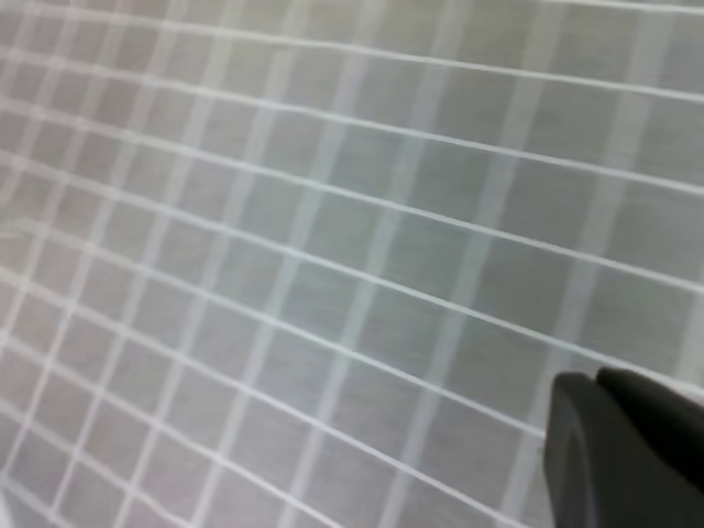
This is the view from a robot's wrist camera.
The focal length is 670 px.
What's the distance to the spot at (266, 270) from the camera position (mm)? 359
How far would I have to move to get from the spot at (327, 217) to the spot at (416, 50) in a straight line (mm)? 97
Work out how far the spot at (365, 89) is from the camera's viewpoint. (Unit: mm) 355
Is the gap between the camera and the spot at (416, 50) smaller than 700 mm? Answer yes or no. yes
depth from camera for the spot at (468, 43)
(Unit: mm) 335
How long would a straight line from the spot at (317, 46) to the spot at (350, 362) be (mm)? 178
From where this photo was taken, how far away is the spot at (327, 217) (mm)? 350
